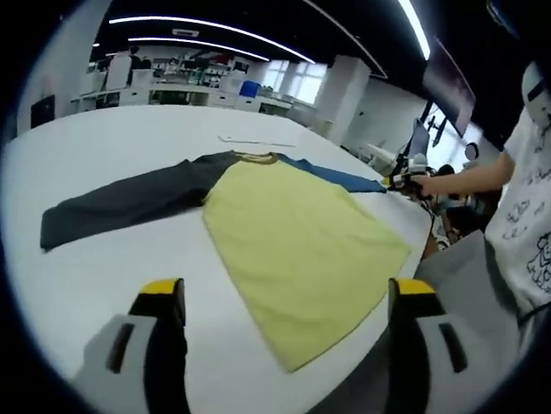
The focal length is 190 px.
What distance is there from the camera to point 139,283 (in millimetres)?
140

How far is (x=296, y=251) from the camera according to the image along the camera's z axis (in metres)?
0.251

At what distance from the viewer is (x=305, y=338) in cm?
15.1

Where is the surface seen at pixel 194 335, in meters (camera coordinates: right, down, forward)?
(-0.074, 0.116, 0.124)

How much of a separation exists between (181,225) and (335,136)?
483.7 cm

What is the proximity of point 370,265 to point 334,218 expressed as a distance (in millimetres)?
120

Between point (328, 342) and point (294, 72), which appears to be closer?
point (328, 342)

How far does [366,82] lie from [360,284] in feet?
17.952

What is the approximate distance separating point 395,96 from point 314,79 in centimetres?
269.2

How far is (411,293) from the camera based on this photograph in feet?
0.243

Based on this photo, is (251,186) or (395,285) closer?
(395,285)

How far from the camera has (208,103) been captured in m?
1.996

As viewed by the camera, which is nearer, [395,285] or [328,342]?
[395,285]

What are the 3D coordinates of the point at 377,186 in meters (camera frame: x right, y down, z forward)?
(0.391, -0.077, 0.624)

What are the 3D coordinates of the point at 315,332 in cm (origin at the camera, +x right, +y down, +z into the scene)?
(4.0, 13.3, 15.9)

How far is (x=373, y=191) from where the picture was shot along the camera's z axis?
1.880ft

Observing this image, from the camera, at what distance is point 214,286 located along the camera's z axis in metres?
0.174

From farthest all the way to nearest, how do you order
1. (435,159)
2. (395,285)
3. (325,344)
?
(435,159) > (325,344) > (395,285)

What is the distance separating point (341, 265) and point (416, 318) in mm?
206

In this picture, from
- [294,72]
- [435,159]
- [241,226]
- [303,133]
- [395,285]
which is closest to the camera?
[395,285]

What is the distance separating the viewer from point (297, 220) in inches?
12.19

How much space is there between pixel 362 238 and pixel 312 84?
6.298m

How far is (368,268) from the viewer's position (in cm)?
26.1
